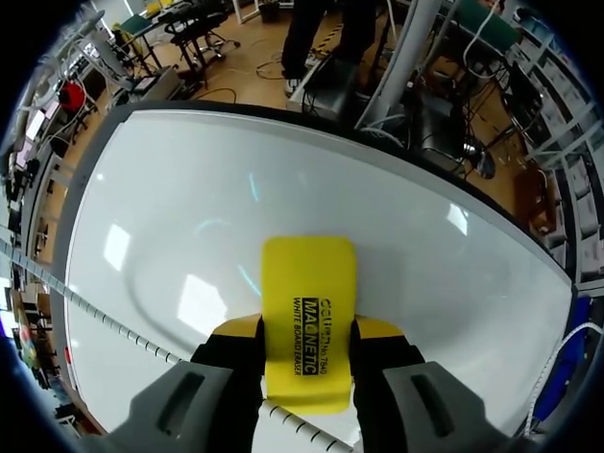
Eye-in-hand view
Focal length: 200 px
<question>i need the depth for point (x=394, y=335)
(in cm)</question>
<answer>Looking through the camera, point (x=394, y=335) is about 7.1cm away.</answer>
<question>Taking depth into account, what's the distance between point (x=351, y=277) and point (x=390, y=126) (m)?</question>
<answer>As the crow flies, point (x=351, y=277) to point (x=390, y=126) is 0.891m.</answer>
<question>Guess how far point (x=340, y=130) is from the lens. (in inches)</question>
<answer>The range from the camera to point (x=340, y=130) is 6.0in.</answer>
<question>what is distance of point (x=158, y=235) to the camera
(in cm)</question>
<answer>Seen from the camera, point (x=158, y=235) lies at a depth of 13.7cm.</answer>
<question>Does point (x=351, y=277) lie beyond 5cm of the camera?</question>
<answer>yes</answer>
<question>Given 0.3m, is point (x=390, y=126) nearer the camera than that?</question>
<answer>no</answer>
